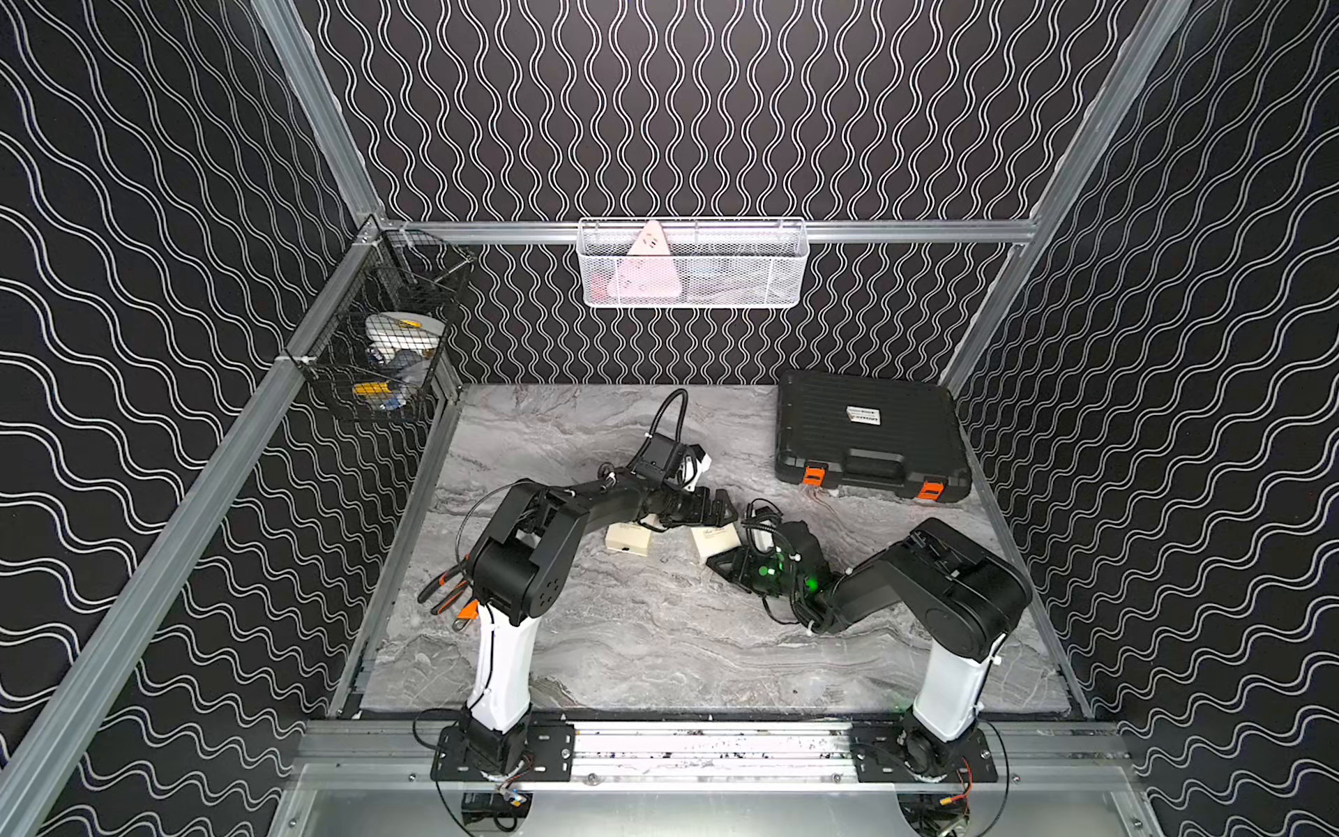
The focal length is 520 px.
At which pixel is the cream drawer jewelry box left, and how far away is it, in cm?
(621, 536), 95.5 cm
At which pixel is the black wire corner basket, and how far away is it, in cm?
(374, 349), 84.5 cm
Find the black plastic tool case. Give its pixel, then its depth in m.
(833, 431), 1.065 m
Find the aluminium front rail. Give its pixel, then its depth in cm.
(1052, 756), 77.3 cm
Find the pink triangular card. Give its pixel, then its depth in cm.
(651, 271), 87.8 cm
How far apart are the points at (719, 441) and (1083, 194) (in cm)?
76.1
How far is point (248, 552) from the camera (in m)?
0.67
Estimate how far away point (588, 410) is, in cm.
119.4
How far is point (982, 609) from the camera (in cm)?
49.9
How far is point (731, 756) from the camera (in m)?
0.77
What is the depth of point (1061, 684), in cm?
82.7
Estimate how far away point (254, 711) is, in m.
0.68
